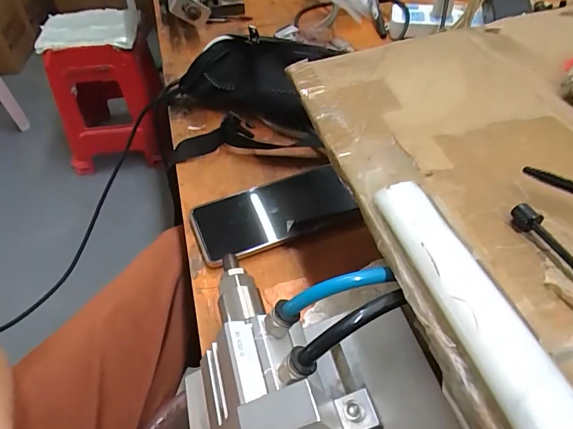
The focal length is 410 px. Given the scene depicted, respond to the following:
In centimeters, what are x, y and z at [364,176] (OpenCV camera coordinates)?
(4.6, -2.3, 24.3)

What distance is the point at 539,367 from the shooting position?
15.4 centimetres

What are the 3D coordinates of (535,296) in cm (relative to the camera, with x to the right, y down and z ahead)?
(11.1, 3.7, 18.7)

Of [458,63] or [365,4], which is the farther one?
[365,4]

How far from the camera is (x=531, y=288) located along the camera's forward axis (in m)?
0.191

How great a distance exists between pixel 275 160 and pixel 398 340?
0.897 feet

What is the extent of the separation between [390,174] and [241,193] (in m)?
0.206

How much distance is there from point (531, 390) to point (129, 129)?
1.577m

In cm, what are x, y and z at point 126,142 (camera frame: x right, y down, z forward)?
(-62.4, -28.2, 155.3)

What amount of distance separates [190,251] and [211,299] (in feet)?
0.197

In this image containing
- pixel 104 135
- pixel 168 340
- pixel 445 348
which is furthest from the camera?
pixel 104 135

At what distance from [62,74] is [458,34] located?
133.1 centimetres

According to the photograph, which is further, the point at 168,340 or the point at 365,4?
the point at 365,4

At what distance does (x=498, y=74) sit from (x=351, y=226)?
173 millimetres

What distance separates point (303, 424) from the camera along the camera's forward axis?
182 millimetres

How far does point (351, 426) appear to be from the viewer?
226 mm

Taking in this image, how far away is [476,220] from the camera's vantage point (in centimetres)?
22.2

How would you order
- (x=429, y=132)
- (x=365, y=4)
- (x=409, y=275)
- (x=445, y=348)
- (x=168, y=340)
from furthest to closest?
1. (x=365, y=4)
2. (x=168, y=340)
3. (x=429, y=132)
4. (x=409, y=275)
5. (x=445, y=348)

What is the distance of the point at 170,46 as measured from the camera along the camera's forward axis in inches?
25.62

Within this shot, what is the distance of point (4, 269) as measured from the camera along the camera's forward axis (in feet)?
6.613

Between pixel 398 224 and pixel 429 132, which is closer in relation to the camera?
pixel 398 224

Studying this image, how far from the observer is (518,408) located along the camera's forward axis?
146 millimetres

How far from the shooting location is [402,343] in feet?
0.828
